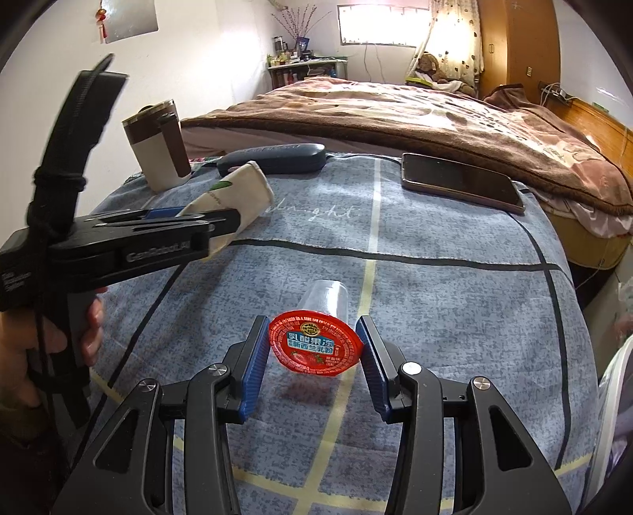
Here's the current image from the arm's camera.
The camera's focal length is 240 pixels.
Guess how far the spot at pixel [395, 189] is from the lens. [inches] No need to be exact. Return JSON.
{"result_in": 9}

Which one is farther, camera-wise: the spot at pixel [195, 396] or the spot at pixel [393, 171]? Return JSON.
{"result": "spot at pixel [393, 171]"}

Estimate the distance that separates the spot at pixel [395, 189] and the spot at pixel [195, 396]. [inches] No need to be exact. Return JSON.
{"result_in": 10}

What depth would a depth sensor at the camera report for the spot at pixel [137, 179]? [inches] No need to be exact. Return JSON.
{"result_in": 13}

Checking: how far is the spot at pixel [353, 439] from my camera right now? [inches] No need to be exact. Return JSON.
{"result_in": 4}

